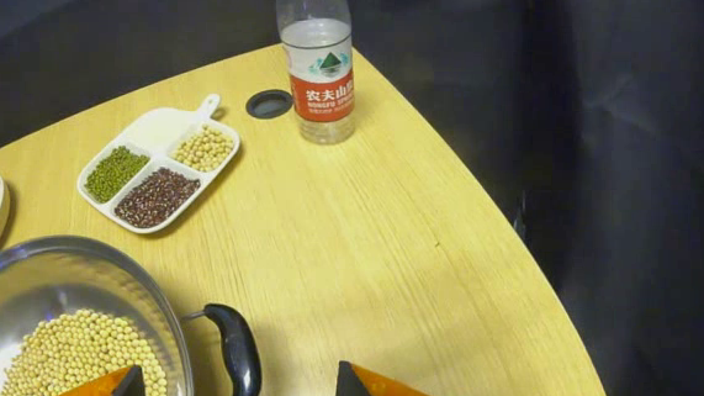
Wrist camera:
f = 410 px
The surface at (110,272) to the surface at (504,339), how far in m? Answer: 0.287
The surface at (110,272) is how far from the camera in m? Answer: 0.240
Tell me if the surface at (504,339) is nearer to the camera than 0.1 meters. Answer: no
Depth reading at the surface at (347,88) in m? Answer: 0.346
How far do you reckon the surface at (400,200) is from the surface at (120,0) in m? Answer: 0.456
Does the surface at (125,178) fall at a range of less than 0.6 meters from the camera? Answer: yes
